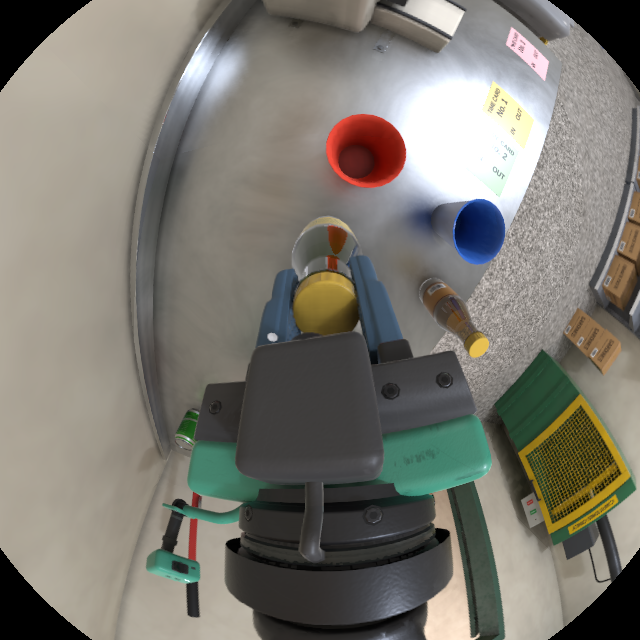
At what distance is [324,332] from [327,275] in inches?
1.00

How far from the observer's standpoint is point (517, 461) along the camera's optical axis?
1.618m

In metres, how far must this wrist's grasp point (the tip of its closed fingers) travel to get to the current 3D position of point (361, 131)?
0.230

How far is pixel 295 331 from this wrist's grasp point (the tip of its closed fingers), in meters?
0.040

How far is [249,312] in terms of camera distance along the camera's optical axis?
41.9 centimetres

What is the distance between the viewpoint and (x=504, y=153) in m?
0.243

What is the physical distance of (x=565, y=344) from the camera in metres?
1.493

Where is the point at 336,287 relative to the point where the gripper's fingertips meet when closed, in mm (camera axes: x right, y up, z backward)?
(4, -11, 31)

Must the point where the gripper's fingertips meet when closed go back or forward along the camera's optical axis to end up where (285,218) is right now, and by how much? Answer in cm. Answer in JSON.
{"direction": "forward", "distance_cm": 20.8}

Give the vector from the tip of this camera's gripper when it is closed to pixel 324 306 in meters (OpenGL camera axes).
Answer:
(-0.001, -0.018, 0.026)

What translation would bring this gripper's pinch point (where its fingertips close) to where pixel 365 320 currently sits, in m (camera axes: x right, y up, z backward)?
(0.014, -0.024, 0.041)

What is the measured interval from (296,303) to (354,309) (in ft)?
0.081

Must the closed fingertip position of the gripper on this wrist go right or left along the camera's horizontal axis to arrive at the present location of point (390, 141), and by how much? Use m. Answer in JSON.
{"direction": "right", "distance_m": 0.078}

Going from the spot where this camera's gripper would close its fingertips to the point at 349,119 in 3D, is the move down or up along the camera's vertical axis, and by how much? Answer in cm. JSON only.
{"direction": "up", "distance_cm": 18.4}

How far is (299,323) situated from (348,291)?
0.085ft

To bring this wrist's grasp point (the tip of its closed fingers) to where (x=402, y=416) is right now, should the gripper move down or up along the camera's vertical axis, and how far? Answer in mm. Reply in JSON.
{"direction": "down", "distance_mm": 46}

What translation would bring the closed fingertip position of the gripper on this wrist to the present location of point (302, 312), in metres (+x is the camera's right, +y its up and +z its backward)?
(-0.010, -0.021, 0.025)

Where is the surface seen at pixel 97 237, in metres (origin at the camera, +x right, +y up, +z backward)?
(-0.309, 0.114, -0.210)

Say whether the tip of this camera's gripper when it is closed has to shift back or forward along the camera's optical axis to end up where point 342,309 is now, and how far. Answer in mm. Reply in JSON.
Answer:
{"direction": "back", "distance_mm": 26}

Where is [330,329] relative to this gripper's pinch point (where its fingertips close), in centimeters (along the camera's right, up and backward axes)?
(0.2, -2.8, 2.1)
